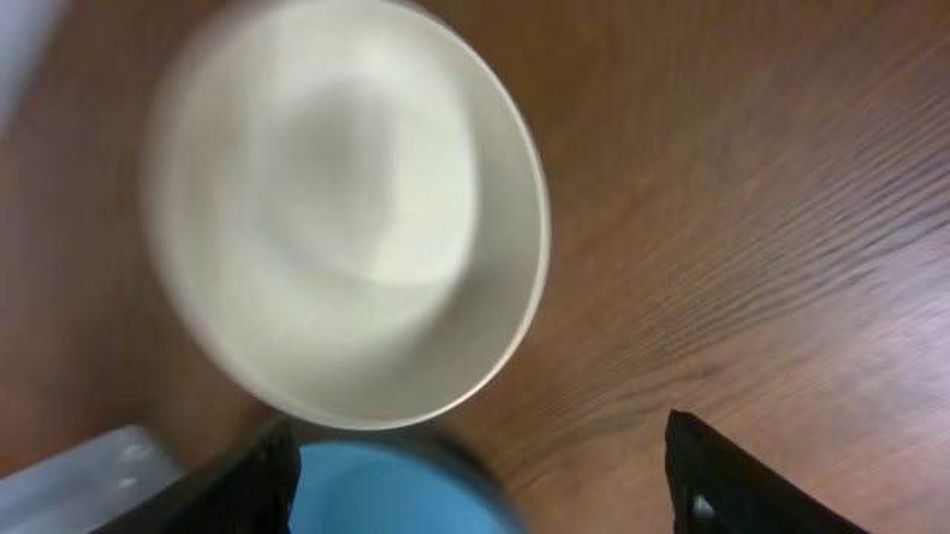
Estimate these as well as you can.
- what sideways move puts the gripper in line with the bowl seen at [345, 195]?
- 7.5 cm left.
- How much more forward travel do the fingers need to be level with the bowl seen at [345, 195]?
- 20.0 cm.
